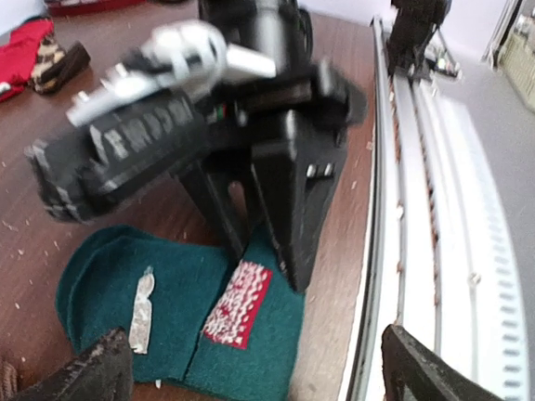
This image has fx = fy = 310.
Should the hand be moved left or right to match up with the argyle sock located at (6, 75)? Left.
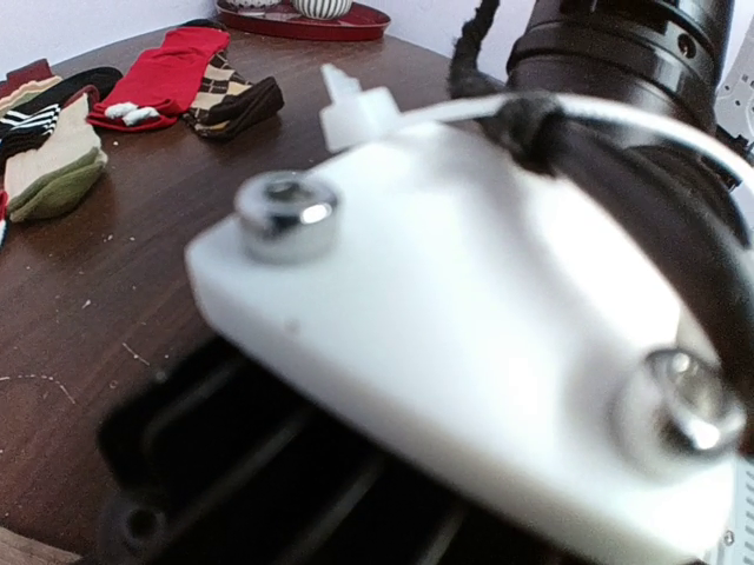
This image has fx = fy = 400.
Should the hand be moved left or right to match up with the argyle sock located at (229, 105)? Left.
